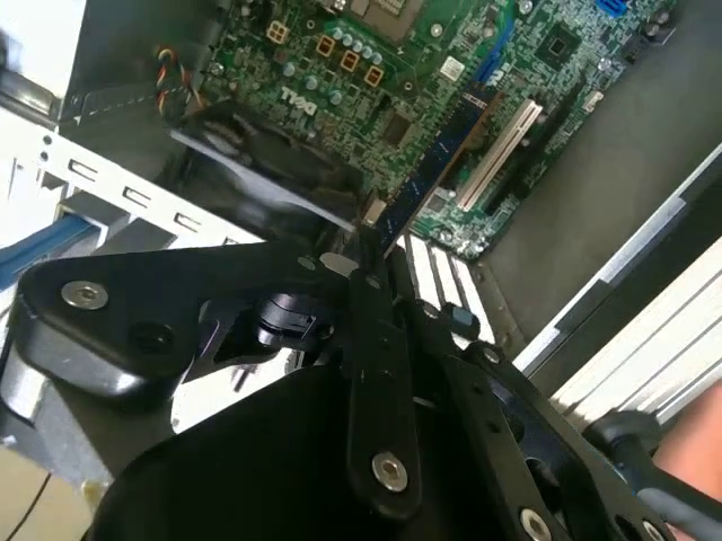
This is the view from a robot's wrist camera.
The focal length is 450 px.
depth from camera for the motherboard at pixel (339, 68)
0.299 m
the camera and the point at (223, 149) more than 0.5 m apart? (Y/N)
N
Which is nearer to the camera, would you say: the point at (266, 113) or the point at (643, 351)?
the point at (266, 113)
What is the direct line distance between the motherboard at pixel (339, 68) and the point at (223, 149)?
0.140 m
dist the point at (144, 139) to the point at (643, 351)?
0.454 m
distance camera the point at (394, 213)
0.155 m
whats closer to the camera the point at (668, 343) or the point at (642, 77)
the point at (642, 77)
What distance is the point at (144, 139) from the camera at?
0.221 m
